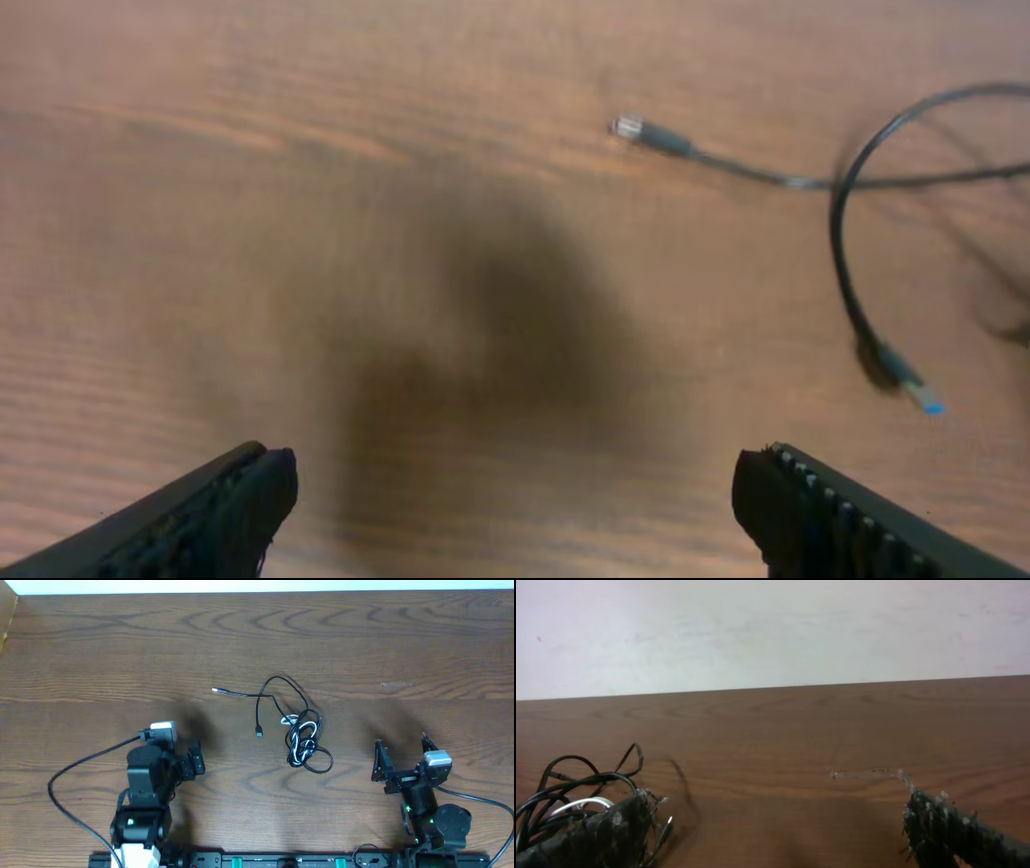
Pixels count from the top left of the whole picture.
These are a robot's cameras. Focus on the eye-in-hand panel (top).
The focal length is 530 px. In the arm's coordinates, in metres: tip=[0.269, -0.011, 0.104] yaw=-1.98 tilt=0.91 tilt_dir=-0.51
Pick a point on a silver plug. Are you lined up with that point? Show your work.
Silver plug: pixel (631, 129)
Spot straight below the gripper: (476, 508)
Offset right in the picture ≈ 0.075 m
Offset up in the picture ≈ 0.188 m
Picture right, in the arm's axes = (cos(yaw), sin(yaw)) = (cos(-1.98), sin(-1.98)) = (-0.398, -0.917)
Picture up, in the arm's axes = (-sin(yaw), cos(yaw)) = (0.917, -0.398)
Move = offset right × picture right + offset up × picture up = 0.075 × (-0.398, -0.917) + 0.188 × (0.917, -0.398) = (0.143, -0.144) m
New position = tip + move = (0.269, -0.011) + (0.143, -0.144) = (0.412, -0.155) m
Length of the move = √(0.143² + (-0.144)²) = 0.203 m
Lined up (within 0.02 m)? 0.203 ≥ 0.02, so no
